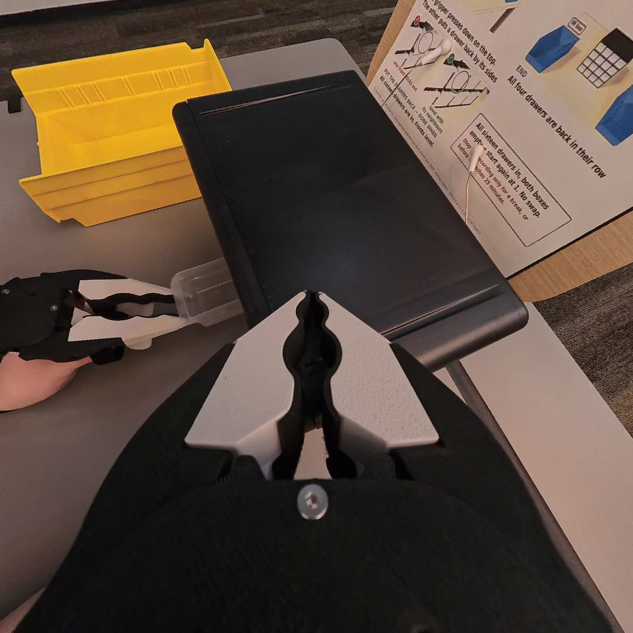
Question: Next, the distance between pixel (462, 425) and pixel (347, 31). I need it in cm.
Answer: 279.1

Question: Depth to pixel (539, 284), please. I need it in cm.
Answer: 23.4

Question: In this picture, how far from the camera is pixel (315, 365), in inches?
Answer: 5.7

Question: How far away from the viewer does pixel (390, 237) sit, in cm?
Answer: 17.5

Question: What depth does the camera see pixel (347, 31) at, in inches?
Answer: 75.4

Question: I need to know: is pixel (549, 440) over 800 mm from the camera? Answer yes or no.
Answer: No.

